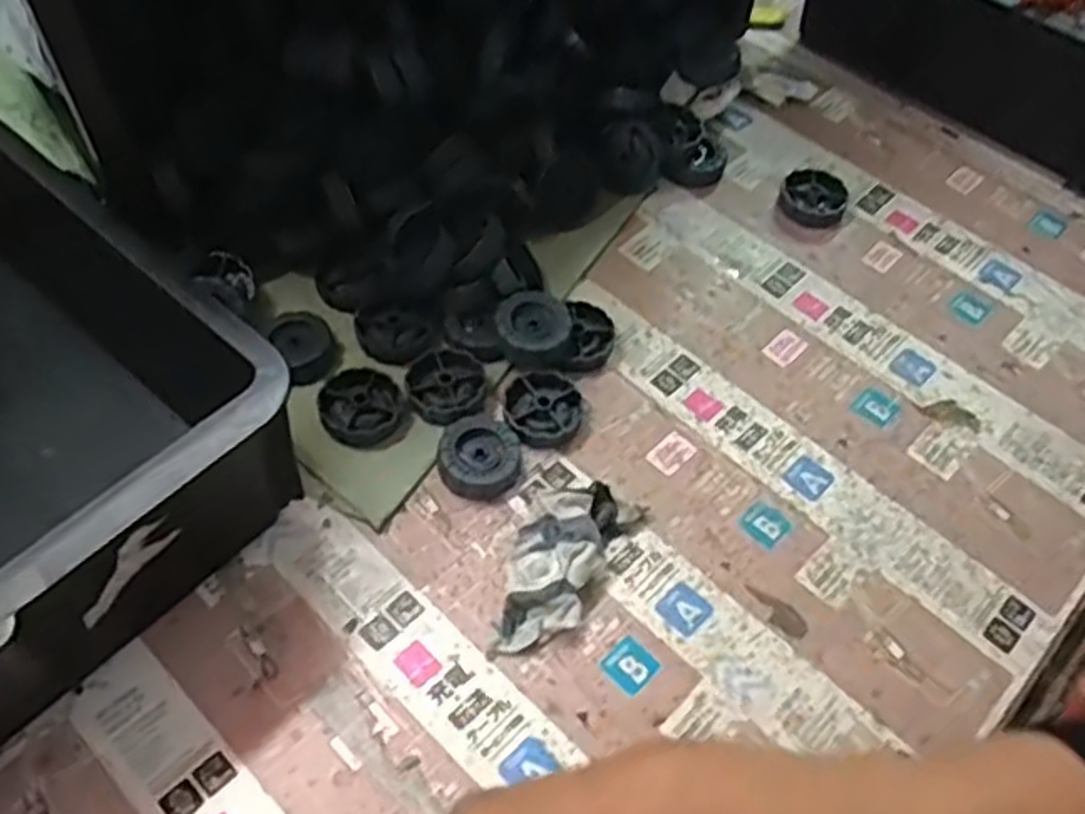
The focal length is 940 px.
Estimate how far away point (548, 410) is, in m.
0.456
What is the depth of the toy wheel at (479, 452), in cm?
44.0
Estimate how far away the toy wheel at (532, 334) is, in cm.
47.3
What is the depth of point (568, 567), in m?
0.397
